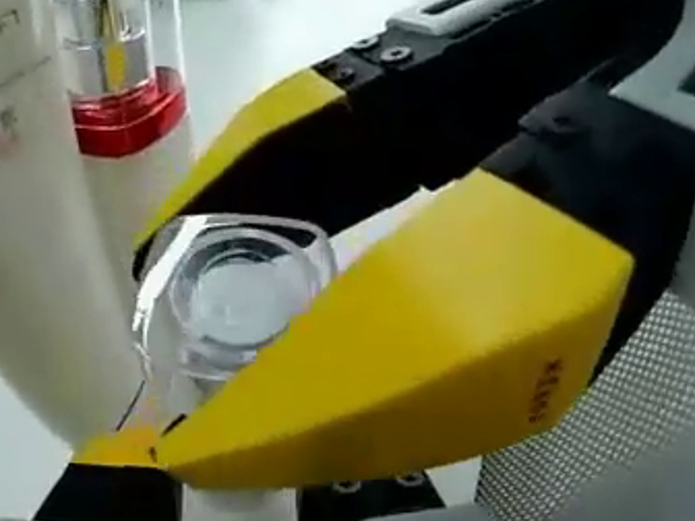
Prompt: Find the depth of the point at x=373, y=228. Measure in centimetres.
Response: Its depth is about 28.0 centimetres.

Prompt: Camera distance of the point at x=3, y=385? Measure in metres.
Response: About 0.151 metres.

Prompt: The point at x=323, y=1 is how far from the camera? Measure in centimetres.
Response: Maybe 81.3 centimetres.

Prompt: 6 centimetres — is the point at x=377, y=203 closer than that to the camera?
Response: No.

